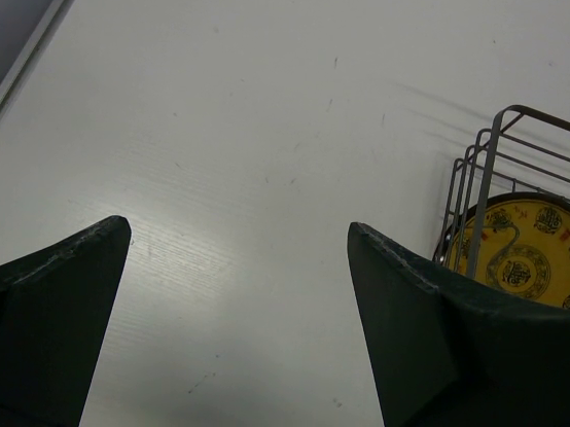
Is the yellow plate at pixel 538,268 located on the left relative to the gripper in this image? no
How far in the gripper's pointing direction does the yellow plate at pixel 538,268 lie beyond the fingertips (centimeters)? 8.0 cm
